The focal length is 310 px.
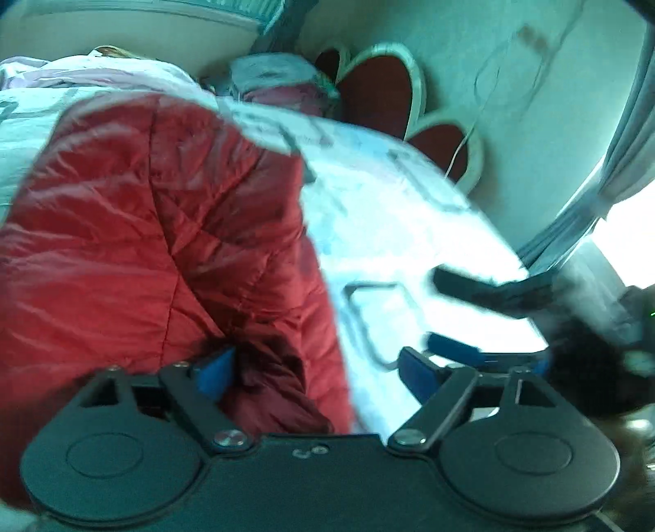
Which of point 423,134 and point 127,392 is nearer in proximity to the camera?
point 127,392

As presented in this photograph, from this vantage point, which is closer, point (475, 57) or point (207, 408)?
point (207, 408)

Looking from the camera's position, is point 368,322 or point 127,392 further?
point 368,322

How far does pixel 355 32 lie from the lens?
4.717ft

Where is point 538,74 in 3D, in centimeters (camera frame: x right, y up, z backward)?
(80.5, 76.7, -74.2)

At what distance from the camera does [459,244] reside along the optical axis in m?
0.543

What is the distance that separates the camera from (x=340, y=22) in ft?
4.819

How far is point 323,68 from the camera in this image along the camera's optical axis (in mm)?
1584

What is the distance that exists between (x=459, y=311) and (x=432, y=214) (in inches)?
10.18

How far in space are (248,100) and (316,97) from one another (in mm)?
324

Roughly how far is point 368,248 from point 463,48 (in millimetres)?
1269

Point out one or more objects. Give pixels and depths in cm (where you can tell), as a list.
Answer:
- pale patterned sheet (393, 213): 48.8 cm
- pink cloth (82, 74)
- curtain (614, 164)
- large red quilted jacket (143, 229)

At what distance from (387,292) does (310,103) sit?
1247mm

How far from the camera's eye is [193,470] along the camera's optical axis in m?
0.049

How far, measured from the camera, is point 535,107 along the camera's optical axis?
31.17 inches

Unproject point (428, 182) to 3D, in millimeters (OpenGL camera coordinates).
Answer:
(258, 240, -719)

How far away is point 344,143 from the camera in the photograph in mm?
636

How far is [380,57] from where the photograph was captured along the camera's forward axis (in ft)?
4.093
